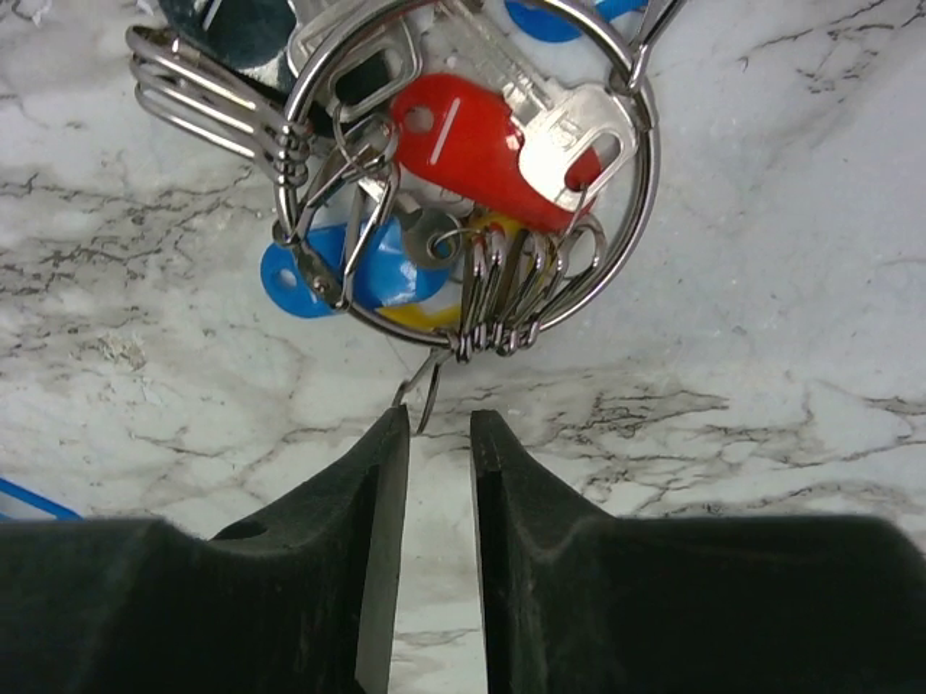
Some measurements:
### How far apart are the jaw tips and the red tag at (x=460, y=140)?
69 mm.

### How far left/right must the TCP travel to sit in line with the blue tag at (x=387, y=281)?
Left: 12 mm.

